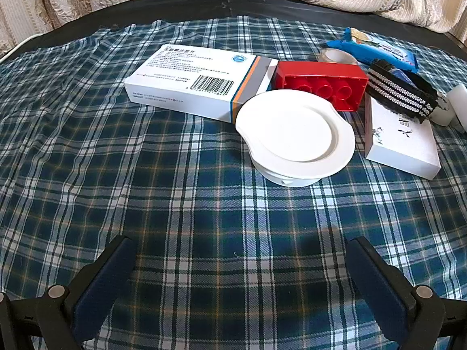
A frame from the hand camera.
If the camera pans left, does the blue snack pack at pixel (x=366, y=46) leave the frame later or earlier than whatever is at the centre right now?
Earlier.
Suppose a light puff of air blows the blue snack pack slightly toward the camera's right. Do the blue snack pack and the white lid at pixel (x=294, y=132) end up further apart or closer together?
Further apart.
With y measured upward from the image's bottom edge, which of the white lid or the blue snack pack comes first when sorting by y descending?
The blue snack pack.
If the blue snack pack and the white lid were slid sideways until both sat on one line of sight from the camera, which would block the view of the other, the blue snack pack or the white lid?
The white lid.
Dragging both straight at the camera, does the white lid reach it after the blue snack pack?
No.
